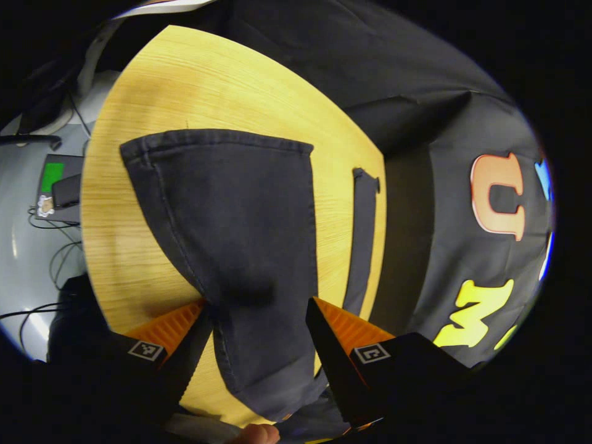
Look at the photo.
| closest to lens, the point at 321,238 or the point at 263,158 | point at 263,158 |
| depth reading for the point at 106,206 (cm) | 6.6 |
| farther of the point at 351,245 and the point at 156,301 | point at 351,245 |
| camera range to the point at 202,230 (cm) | 11.2 |
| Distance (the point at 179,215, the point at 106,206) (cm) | 4.5 |
